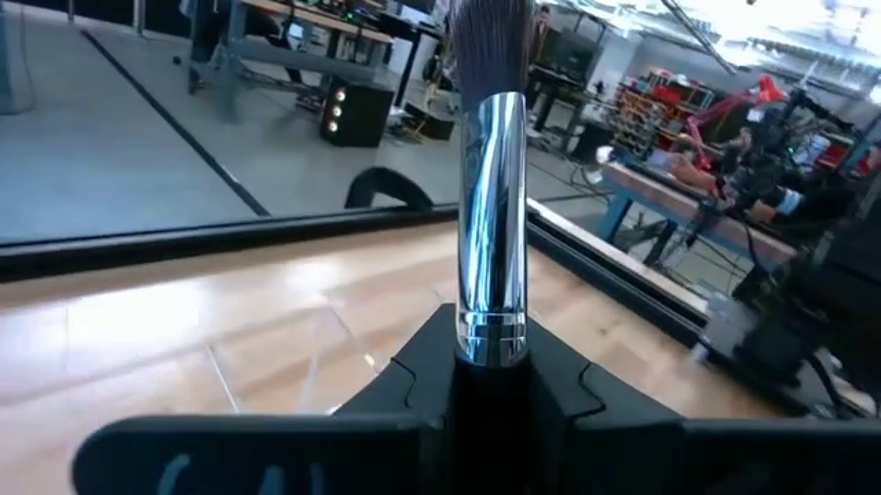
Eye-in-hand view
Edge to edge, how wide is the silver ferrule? Close to 11 mm.
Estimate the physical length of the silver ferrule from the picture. Roughly 45 mm at its longest.
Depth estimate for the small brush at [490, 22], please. It's 75 mm away.
